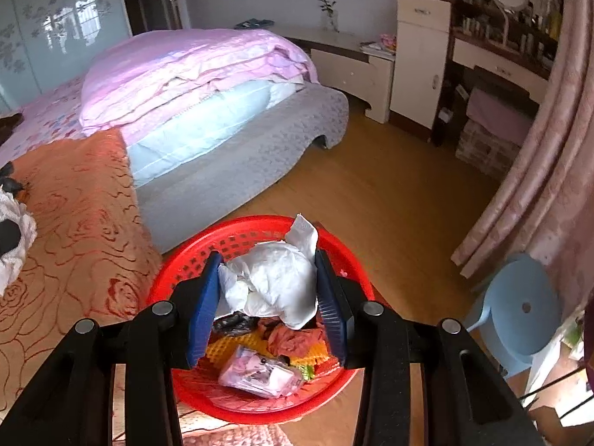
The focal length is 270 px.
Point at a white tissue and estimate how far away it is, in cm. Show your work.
Position in the image: (269, 281)
Edge pixels: (218, 268), (315, 272)
Size in the image = sqrt((315 - 218)**2 + (272 - 268)**2) = 97 px
Actual size ~ 4.0 cm
Distance from the camera = focal length * actual size / size in the image = 270 * 4.0 / 97 = 11.1 cm
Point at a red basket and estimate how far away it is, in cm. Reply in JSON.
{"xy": [196, 387], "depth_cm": 18.7}
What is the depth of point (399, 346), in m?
0.058
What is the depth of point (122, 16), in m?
2.630
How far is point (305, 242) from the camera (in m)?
0.118
